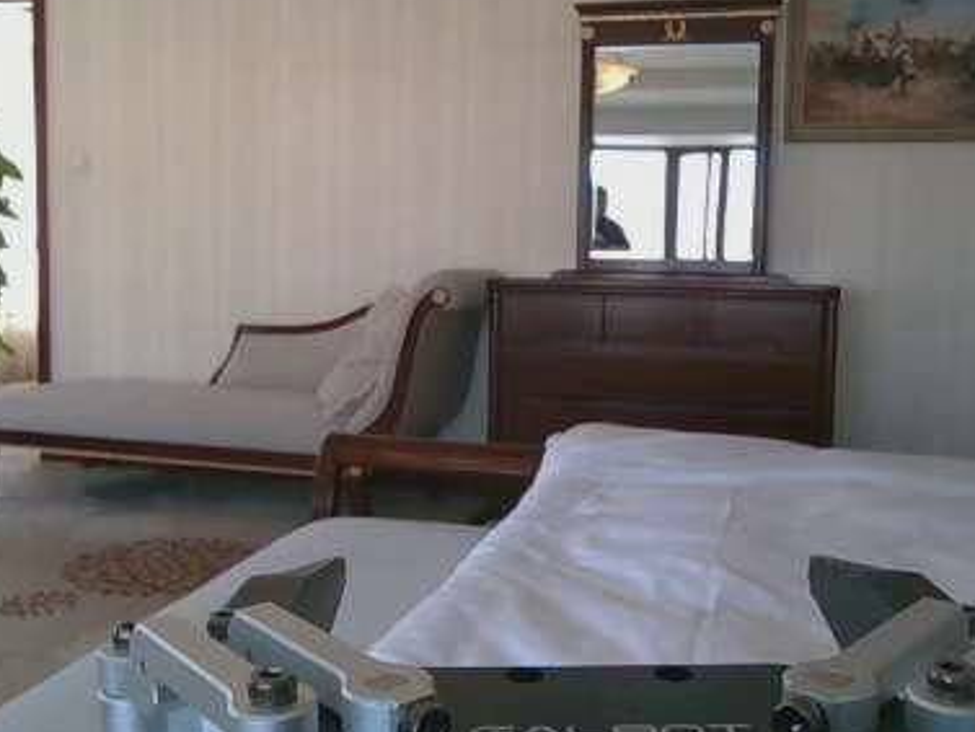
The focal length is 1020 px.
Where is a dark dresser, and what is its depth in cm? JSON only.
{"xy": [730, 355], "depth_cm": 329.6}
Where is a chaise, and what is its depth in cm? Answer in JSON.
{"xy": [384, 368], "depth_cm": 335.4}
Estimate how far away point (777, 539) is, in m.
1.203
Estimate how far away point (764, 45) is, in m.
3.602
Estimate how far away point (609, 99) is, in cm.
374.2
